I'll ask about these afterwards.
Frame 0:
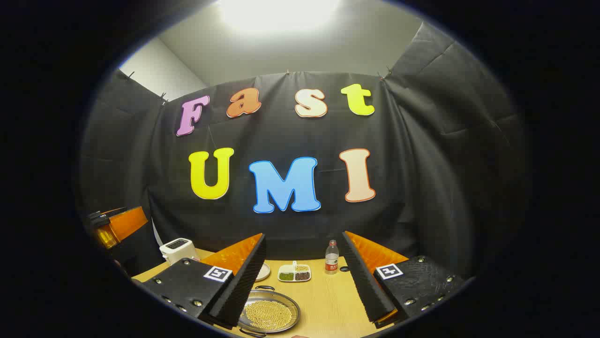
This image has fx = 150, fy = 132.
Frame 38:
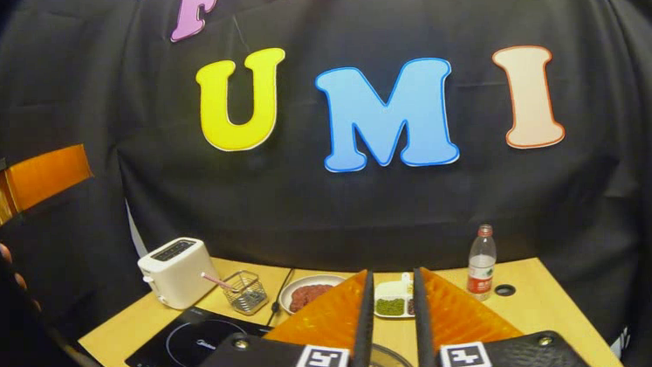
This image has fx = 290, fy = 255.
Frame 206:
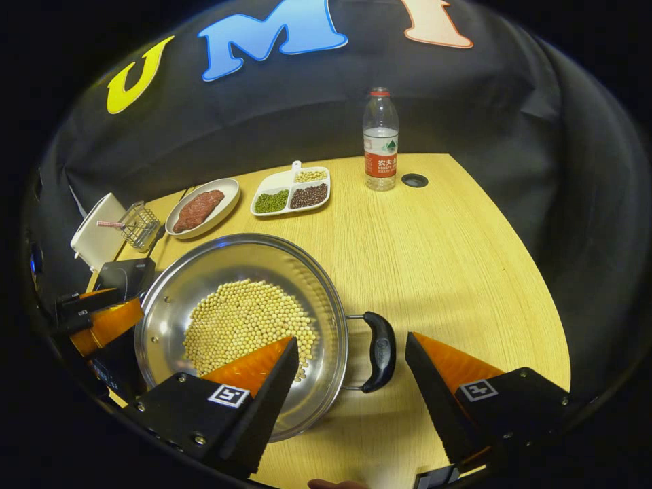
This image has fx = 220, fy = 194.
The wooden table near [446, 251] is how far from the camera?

268 millimeters

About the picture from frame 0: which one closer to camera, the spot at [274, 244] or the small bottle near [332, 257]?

the small bottle near [332, 257]

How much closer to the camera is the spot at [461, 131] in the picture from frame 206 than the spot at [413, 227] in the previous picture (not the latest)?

326 millimeters

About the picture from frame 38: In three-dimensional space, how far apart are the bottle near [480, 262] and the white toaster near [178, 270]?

724 millimeters

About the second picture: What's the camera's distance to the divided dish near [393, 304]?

601 millimeters

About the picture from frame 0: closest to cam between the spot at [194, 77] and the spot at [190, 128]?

the spot at [190, 128]

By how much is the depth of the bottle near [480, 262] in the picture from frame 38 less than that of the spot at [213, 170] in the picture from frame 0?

227 millimeters

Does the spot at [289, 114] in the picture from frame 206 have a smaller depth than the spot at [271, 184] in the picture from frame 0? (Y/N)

Y

